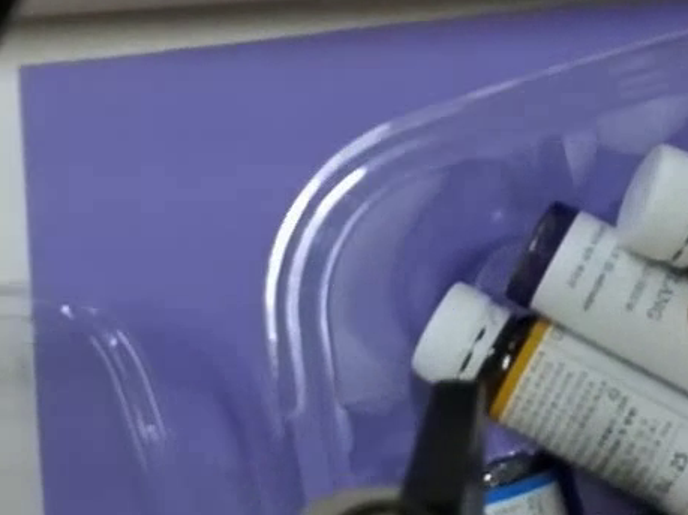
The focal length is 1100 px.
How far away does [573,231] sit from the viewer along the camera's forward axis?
21.6 centimetres

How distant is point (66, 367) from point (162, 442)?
0.03 m

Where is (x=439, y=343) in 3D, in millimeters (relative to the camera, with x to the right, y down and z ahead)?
(19, 17, 221)

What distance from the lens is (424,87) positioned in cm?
25.4

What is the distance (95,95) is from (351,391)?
0.09 meters

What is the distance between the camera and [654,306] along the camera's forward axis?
0.687 ft

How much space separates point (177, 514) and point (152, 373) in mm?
32

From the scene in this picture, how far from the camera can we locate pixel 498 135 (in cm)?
24.9

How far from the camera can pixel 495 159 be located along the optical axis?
24.8 cm

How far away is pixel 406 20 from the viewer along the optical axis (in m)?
0.26

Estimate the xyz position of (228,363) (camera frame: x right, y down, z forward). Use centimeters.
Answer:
(-2.5, 2.4, 25.9)

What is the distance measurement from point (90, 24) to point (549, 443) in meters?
0.14

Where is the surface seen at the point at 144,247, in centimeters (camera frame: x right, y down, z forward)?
(-4.4, -0.2, 26.6)

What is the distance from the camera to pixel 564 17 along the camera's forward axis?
0.25 m

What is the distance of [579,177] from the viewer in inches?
9.59

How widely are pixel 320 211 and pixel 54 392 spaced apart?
73mm

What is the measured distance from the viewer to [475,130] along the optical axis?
0.25 metres

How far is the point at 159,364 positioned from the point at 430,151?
0.257ft
